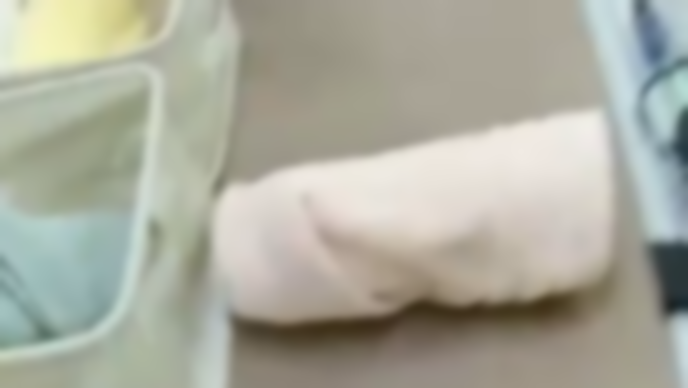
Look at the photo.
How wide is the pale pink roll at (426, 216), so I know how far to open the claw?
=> roughly 91 millimeters
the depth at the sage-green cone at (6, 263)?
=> roughly 482 millimeters
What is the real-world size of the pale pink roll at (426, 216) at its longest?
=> roughly 238 millimeters
